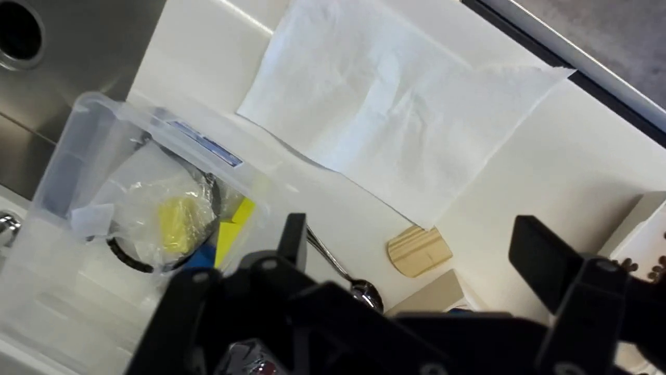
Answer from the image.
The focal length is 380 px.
(1) In this picture, how far from the camera is pixel 242,32? I need it in cm. Roughly is fine. Say it as you would aloud.
Solution: Forty-one centimetres.
(2) how far away is pixel 375,35 from the camera in this shot
I need it in cm. Roughly is fine. Say it as you would aloud.
Solution: Forty centimetres.
(3) the depth at pixel 463,124? I need it in cm. Roughly is fine. Say it as you would aloud.
Solution: Forty-three centimetres.
(4) Estimate how far from the lens pixel 120,233 is. I need it in cm. Roughly is fine. Say it as you would aloud.
Solution: Forty-nine centimetres.
(5) depth of pixel 152,359
I need it in cm. Roughly is fine. Say it as you would aloud.
Solution: Eight centimetres.
